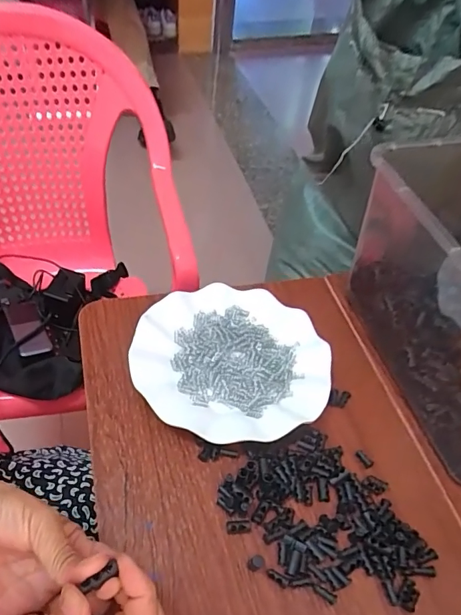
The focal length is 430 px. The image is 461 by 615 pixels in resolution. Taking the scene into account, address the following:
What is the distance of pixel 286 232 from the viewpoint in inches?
44.55

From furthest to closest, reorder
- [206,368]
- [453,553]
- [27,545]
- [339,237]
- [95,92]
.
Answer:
[339,237], [95,92], [206,368], [453,553], [27,545]

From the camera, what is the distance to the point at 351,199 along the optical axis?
1062 mm

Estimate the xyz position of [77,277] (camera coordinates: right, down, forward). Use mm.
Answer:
(-272, -40, 752)

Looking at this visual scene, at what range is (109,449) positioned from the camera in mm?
351

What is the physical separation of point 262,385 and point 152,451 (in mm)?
123

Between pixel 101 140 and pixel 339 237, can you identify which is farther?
pixel 339 237

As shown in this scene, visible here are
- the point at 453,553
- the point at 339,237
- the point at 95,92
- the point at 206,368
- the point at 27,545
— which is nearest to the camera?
the point at 27,545

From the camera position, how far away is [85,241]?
2.758 feet

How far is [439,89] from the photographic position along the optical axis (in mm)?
787

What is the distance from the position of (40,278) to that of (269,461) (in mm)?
589

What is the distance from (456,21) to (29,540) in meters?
1.17

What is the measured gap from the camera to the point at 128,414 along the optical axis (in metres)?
0.38

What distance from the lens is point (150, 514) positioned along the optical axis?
1.030 ft

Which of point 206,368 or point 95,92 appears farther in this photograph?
point 95,92

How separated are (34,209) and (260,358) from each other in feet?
1.90

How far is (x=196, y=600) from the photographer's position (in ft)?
0.89

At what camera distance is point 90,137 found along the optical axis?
775 mm

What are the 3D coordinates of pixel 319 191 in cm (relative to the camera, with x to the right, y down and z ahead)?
(17.4, -22.2, 108.1)

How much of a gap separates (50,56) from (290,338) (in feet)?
1.88

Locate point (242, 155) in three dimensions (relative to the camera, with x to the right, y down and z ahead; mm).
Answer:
(10, -520, 1857)

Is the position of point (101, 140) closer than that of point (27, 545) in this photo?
No

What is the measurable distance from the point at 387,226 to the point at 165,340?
0.58m
